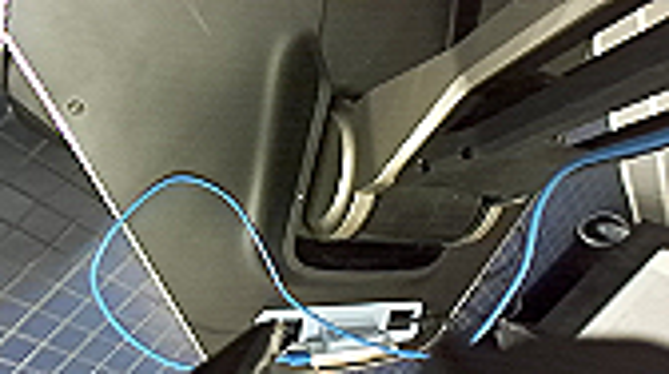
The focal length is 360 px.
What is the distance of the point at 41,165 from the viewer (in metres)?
0.518

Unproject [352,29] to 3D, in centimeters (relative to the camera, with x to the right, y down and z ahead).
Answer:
(2.4, -17.5, 37.5)

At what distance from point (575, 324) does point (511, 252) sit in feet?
0.794

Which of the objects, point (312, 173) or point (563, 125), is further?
point (312, 173)

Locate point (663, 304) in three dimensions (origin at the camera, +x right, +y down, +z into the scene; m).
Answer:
(0.956, 0.313, 1.011)

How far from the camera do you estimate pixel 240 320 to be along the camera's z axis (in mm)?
358

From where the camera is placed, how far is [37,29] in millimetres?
241

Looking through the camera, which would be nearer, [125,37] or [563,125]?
[563,125]

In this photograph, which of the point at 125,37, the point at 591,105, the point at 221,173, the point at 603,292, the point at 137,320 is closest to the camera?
the point at 591,105

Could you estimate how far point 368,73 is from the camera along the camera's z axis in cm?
39.0

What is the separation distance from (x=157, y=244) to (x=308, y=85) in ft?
0.614

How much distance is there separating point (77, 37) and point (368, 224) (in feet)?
0.834

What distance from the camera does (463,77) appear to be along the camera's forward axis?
0.214 m

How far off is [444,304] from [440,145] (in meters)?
0.321

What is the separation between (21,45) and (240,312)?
0.275 m

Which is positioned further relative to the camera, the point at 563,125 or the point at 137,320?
the point at 137,320

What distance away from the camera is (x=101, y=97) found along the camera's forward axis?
265mm

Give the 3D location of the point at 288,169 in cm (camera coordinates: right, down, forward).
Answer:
(-3.7, -2.4, 32.0)

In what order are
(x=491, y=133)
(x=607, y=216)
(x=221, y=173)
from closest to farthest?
1. (x=491, y=133)
2. (x=221, y=173)
3. (x=607, y=216)

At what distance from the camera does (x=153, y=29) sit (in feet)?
0.891

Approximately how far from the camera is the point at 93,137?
266mm

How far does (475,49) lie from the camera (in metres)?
0.207

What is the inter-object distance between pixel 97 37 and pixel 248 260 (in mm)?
217
